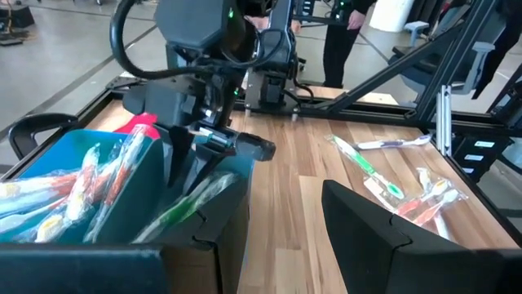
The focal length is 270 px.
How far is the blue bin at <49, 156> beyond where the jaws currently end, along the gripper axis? 226 millimetres
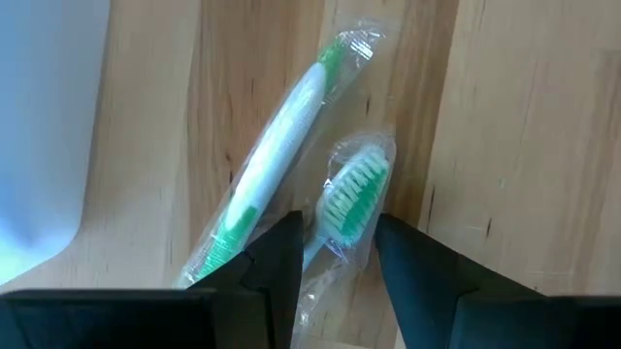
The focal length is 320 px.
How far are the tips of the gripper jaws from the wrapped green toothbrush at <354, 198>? 16 millimetres
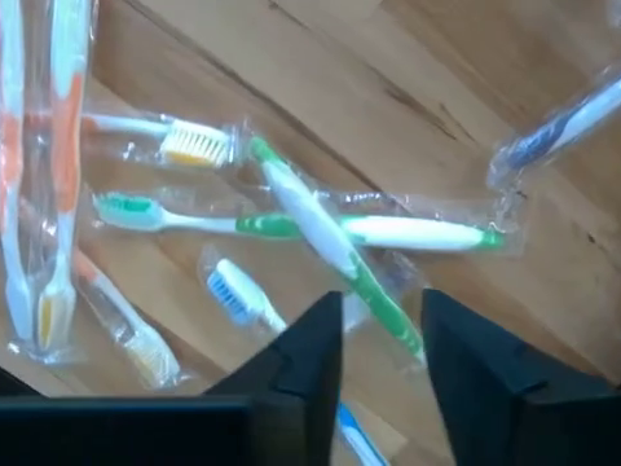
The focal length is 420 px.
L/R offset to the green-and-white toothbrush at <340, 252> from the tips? left by 14 millimetres
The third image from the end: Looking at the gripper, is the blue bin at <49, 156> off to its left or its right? left
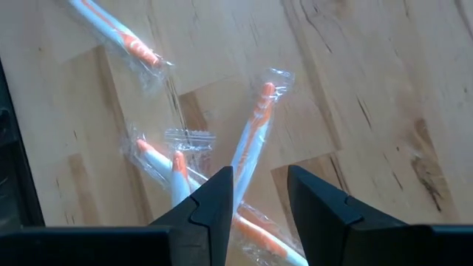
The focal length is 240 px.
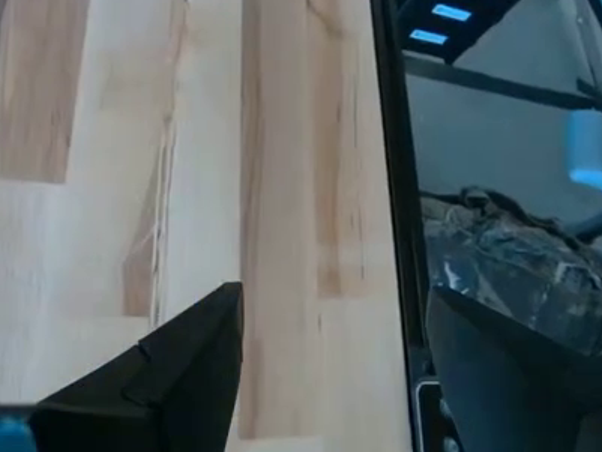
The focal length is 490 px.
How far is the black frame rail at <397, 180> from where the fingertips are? 204 millimetres
